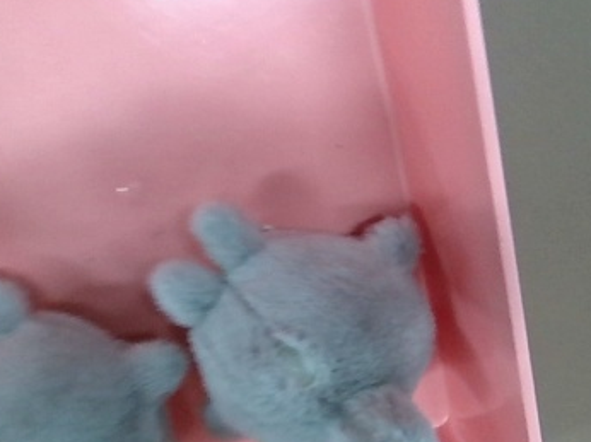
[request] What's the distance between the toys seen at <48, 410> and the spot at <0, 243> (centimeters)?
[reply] 7.7cm
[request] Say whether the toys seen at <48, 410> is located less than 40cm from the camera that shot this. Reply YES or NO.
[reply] YES
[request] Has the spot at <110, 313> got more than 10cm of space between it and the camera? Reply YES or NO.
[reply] YES
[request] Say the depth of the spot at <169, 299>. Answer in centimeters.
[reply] 26.3cm
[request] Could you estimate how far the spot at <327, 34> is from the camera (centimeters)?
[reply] 25.6cm
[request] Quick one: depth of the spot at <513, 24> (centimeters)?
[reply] 26.0cm
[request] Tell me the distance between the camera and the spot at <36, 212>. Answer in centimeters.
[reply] 27.3cm
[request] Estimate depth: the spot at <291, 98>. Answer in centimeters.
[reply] 26.4cm
